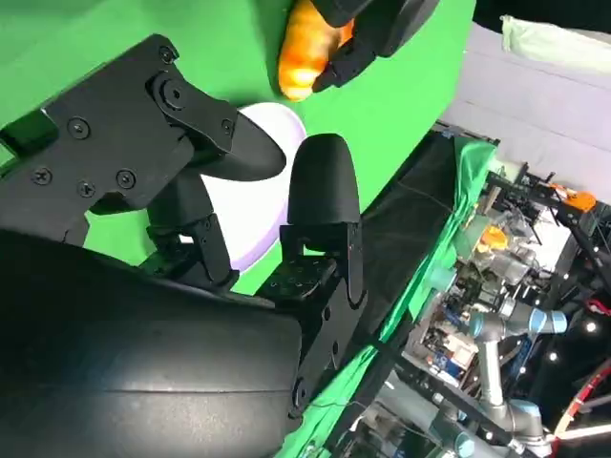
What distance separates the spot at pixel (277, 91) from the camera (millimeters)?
The depth is 342 mm.

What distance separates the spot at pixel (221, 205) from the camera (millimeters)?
The depth is 349 mm.

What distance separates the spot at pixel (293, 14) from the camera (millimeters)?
The depth is 298 mm.

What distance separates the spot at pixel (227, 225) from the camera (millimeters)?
The depth is 368 mm.

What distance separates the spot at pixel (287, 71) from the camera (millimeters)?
The depth is 315 mm.

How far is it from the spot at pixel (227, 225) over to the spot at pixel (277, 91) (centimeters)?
Somewhere around 13.6 cm.

